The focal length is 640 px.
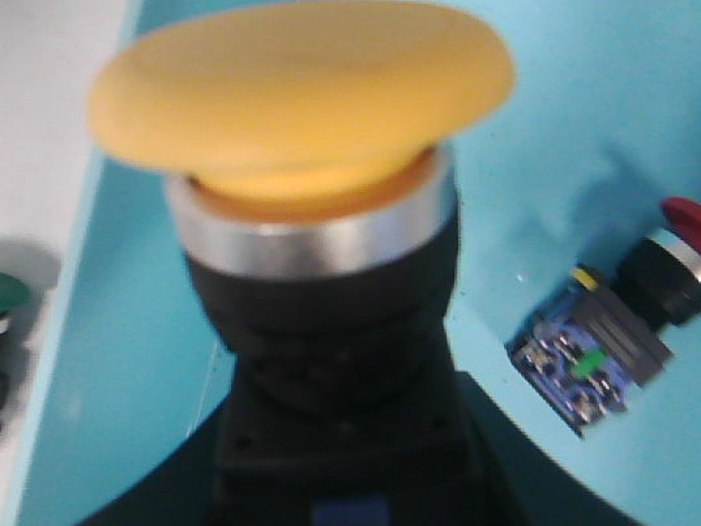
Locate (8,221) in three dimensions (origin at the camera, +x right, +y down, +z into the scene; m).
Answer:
(-0.143, -0.017, 0.273)

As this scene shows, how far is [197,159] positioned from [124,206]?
11.1 centimetres

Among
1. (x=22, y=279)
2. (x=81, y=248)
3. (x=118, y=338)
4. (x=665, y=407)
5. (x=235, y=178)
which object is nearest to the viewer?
(x=235, y=178)

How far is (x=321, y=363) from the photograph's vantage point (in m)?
0.076

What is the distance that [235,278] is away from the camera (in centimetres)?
7.1

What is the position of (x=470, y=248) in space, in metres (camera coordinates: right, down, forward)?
(0.046, -0.005, 0.244)

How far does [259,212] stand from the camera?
0.069 meters

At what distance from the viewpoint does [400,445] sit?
79 mm

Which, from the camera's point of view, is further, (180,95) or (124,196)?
(124,196)

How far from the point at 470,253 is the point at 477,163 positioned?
0.113 ft

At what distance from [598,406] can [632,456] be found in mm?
45

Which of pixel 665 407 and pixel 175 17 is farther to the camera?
pixel 665 407

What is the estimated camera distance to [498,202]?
0.243 meters

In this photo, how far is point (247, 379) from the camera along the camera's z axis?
0.086 metres

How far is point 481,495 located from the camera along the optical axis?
0.252ft

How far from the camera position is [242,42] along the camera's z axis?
8.5cm

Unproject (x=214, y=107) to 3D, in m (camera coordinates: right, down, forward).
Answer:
(-0.015, -0.017, 0.070)

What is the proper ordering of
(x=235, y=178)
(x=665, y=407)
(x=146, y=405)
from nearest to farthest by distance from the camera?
1. (x=235, y=178)
2. (x=146, y=405)
3. (x=665, y=407)

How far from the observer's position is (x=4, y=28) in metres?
0.274

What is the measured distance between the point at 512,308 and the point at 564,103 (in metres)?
0.079

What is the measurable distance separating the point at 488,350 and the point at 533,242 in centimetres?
4.4

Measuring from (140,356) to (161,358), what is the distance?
0.014 meters

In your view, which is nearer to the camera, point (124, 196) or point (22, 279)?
point (124, 196)
